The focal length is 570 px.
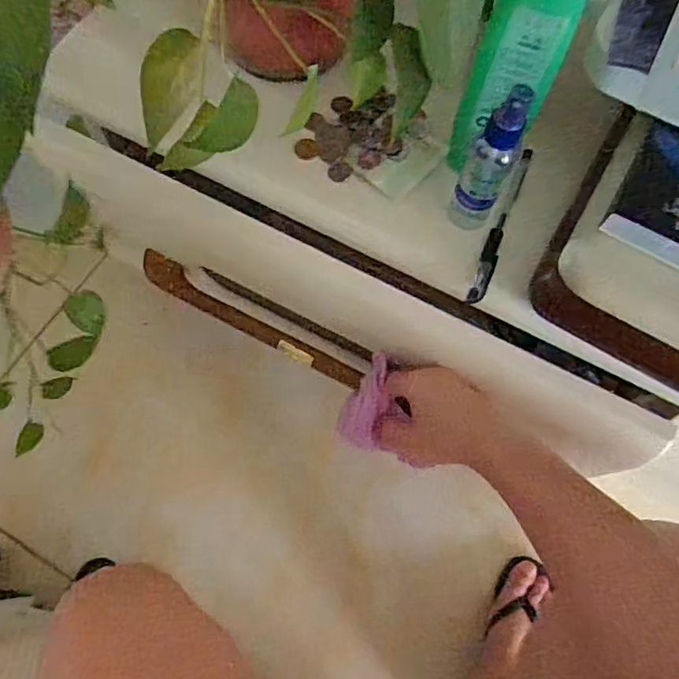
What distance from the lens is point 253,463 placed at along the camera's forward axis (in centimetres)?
83.0

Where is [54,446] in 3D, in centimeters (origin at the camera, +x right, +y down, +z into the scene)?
(-38.6, 14.5, 77.2)

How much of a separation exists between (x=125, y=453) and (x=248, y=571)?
0.784 ft

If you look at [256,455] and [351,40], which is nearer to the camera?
[351,40]

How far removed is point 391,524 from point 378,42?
60.2cm

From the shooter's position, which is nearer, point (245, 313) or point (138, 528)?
point (245, 313)

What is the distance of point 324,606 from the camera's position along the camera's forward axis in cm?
76.8

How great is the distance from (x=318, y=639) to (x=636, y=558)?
528 millimetres

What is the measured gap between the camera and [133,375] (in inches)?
32.61

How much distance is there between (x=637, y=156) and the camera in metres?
0.372

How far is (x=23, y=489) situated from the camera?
744 millimetres

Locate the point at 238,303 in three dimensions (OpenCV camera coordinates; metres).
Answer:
(-0.101, -0.036, 0.569)

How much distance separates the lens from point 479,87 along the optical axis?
377mm

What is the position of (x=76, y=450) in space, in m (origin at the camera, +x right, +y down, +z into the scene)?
(-0.363, 0.154, 0.784)

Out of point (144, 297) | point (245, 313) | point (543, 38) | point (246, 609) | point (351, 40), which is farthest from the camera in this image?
point (144, 297)

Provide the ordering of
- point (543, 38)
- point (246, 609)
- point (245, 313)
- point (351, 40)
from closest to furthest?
1. point (543, 38)
2. point (351, 40)
3. point (245, 313)
4. point (246, 609)

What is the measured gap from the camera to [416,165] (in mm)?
443

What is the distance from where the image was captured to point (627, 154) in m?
0.378

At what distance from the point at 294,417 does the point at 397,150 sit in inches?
18.82

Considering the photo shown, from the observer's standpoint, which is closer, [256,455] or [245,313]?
[245,313]

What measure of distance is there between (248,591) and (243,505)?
11.5 centimetres

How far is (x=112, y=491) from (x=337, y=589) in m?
0.338

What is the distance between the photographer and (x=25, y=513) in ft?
2.423
